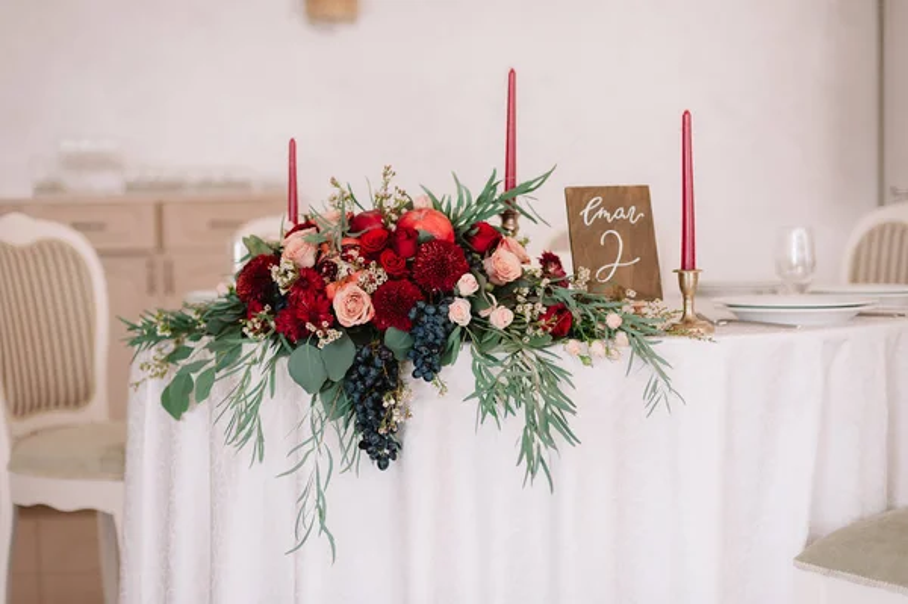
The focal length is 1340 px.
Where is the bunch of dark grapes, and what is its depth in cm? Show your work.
Pixel: (371, 400)
Opposite edges: (370, 344), (379, 468)
Span in the image = sqrt((379 - 370)^2 + (468 - 344)^2) = 124 px
Real span: about 19.1 cm
Distance = focal length * real span / span in the image = 1340 * 19.1 / 124 = 206.4 cm
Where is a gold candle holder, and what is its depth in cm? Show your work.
Pixel: (687, 306)
Opposite edges: (686, 271), (696, 332)
Span in the image = sqrt((696 - 686)^2 + (332 - 271)^2) = 62 px
Real span: about 10.4 cm
Distance = focal length * real span / span in the image = 1340 * 10.4 / 62 = 224.8 cm
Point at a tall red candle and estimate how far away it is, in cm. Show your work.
Pixel: (687, 199)
Opposite edges: (686, 111), (689, 270)
Span in the image = sqrt((689 - 686)^2 + (270 - 111)^2) = 159 px
Real span: about 26.8 cm
Distance = focal length * real span / span in the image = 1340 * 26.8 / 159 = 225.9 cm
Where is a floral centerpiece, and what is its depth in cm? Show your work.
Pixel: (397, 327)
Opposite edges: (133, 345), (660, 309)
Span in the image = sqrt((660 - 133)^2 + (345 - 309)^2) = 528 px
Real span: about 82.7 cm
Distance = focal length * real span / span in the image = 1340 * 82.7 / 528 = 209.9 cm
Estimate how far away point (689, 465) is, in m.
2.143
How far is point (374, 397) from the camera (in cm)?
206.2
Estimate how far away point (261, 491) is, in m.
2.246
